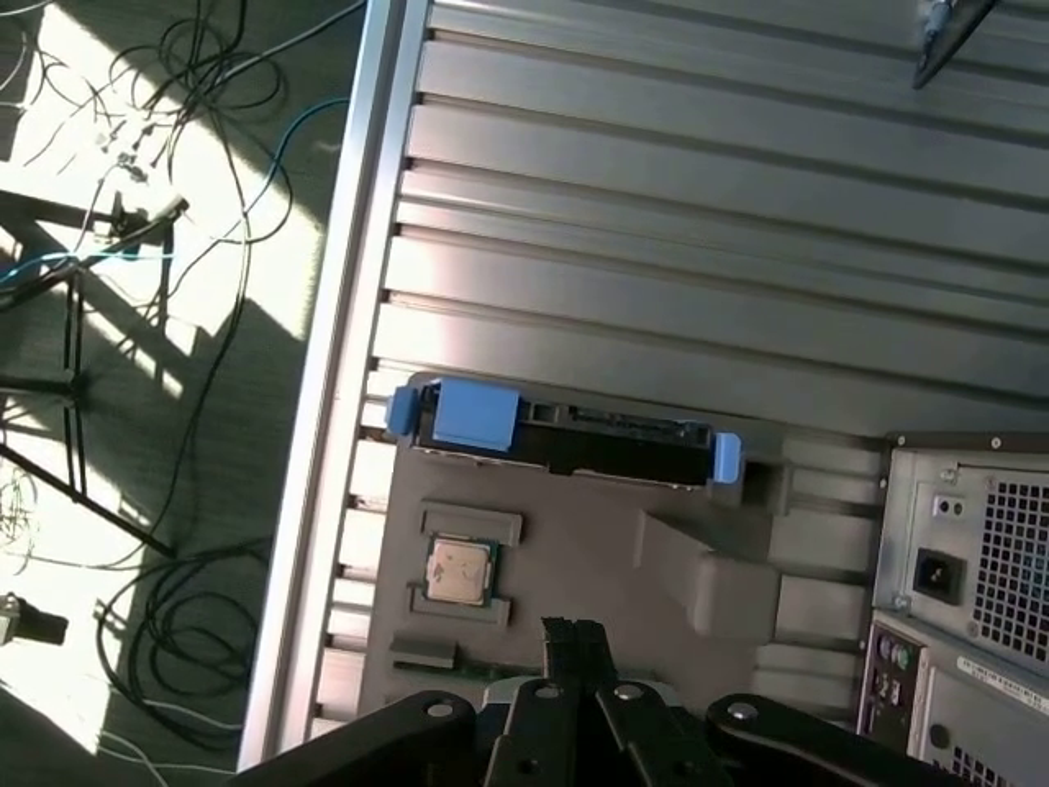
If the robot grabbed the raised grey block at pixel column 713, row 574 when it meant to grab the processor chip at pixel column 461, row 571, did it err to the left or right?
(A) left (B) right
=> (B)
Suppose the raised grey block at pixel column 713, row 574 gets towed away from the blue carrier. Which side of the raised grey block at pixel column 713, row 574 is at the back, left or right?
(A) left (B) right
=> (A)
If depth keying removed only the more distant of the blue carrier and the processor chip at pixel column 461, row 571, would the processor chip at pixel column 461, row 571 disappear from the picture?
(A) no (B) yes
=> (B)
